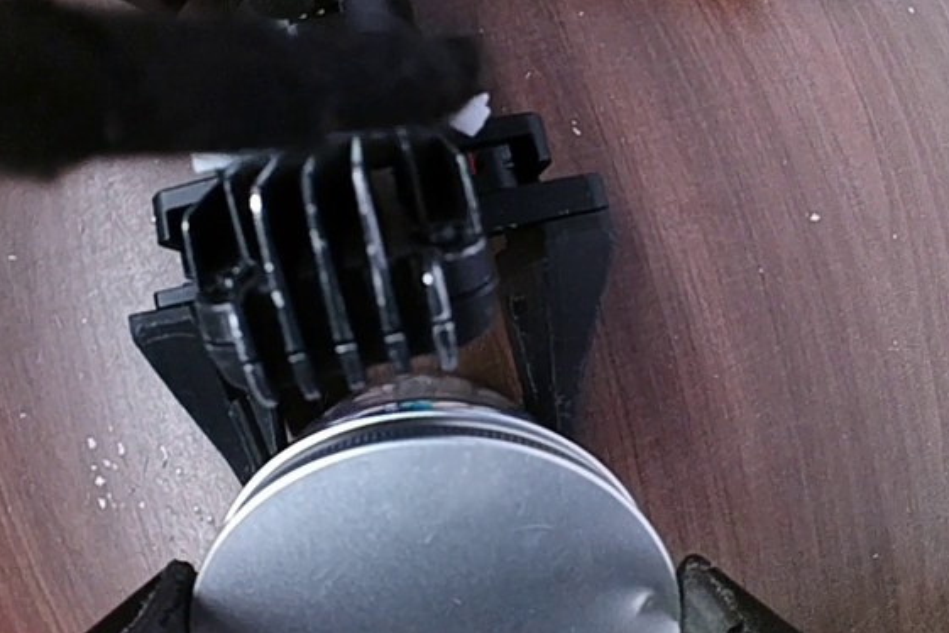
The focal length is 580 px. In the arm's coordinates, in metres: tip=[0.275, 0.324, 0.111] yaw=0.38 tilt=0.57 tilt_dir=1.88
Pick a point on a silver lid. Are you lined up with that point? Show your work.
Silver lid: at (422, 554)
Going straight down, the gripper lands at: (437, 600)
Gap right in the picture ≈ -0.003 m
Gap up in the picture ≈ 0.014 m
Picture right, in the arm's axes = (cos(yaw), sin(yaw)) = (cos(0.38), sin(0.38)) = (0.929, 0.371)
Picture up, in the arm's axes = (-sin(yaw), cos(yaw)) = (-0.371, 0.929)
Move = gap right · picture right + gap up · picture up = -0.003 · (0.929, 0.371) + 0.014 · (-0.371, 0.929) = (-0.008, 0.012) m
Goal = tip + move = (0.275, 0.324) + (-0.008, 0.012) = (0.267, 0.336) m
Length of the move = √((-0.008)² + 0.012²) = 0.014 m
Lined up (within 0.02 m)? 0.014 < 0.02, so yes
